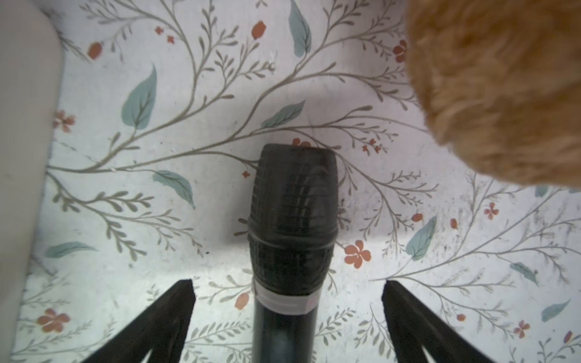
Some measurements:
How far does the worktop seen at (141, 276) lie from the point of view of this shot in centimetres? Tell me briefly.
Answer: Maybe 11.8 cm.
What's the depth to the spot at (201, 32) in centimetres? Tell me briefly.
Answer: Approximately 11.1 cm.
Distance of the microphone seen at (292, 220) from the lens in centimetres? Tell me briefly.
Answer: Roughly 8.4 cm.
